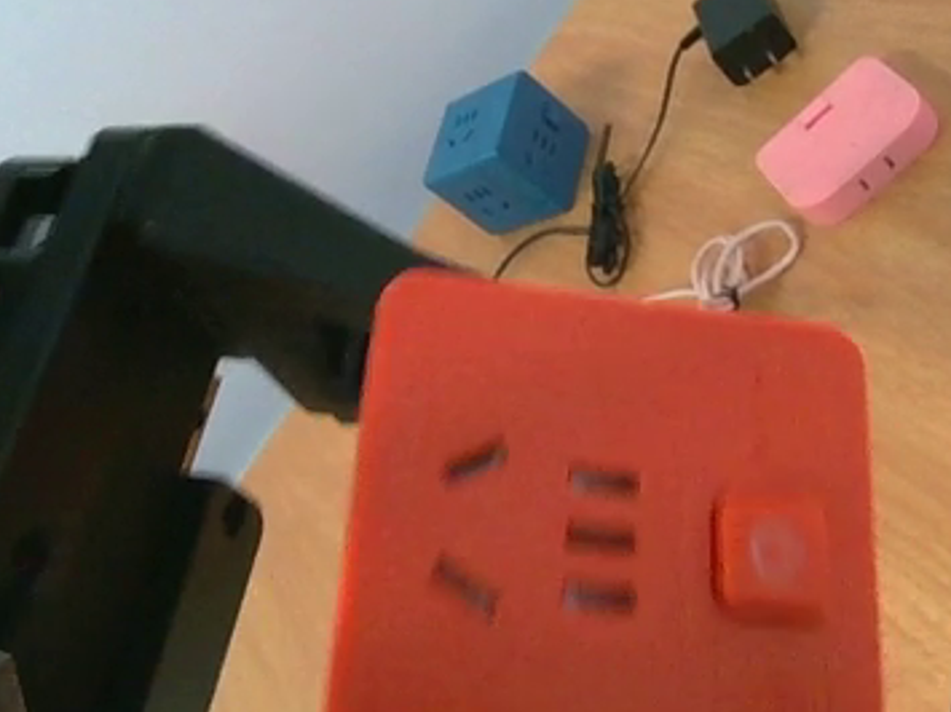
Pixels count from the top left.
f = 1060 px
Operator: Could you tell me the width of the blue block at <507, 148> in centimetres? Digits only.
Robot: 8.7
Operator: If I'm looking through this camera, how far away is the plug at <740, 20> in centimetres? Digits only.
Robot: 49.5
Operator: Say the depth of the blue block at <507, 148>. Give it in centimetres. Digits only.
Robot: 54.2
